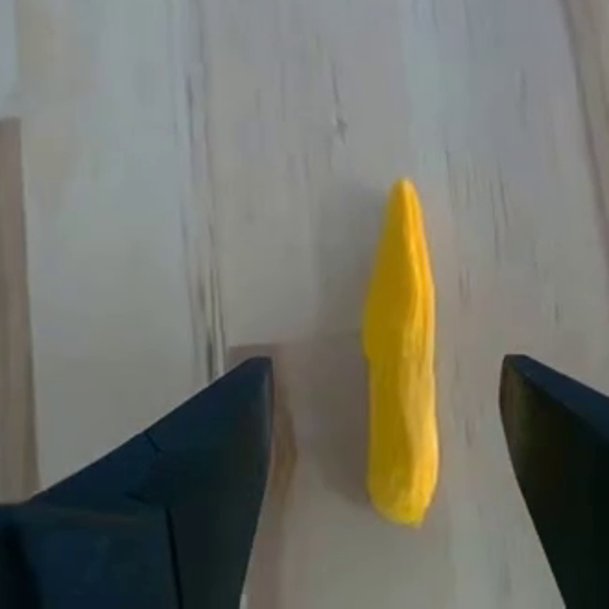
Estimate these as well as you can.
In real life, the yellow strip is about 68mm long.
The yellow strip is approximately 14mm in width.
